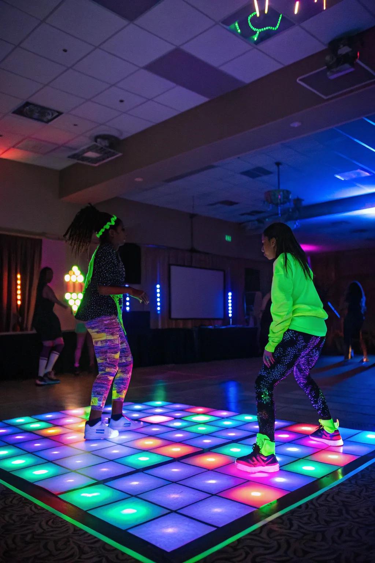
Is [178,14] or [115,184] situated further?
[115,184]

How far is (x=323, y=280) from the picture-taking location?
13.4 meters

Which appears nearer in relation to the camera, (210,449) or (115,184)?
(210,449)

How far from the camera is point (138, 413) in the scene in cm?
368

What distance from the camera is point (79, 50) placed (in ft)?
13.4

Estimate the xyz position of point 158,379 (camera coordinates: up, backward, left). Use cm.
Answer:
(-133, -593, 40)

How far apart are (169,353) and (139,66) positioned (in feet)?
16.8

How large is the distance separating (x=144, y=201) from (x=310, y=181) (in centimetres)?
323

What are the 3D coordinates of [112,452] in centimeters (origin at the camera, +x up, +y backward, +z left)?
(-99, -253, 44)

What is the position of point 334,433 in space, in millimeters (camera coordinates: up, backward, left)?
(-922, -2639, -893)

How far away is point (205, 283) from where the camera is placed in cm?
1009

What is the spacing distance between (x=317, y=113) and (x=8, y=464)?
4.08 metres

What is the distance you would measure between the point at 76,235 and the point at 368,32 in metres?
3.11

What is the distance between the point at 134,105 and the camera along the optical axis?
17.0ft

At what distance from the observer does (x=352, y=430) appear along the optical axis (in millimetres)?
3035

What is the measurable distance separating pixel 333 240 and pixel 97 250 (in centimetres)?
1007

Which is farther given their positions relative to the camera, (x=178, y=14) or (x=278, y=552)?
(x=178, y=14)

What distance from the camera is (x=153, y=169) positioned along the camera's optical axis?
6000 millimetres

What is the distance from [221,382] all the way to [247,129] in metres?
3.09

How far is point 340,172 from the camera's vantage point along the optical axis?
7316mm

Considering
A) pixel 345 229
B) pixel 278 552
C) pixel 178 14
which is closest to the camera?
pixel 278 552

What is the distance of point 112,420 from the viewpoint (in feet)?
10.2

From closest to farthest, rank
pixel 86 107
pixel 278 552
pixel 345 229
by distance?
pixel 278 552, pixel 86 107, pixel 345 229
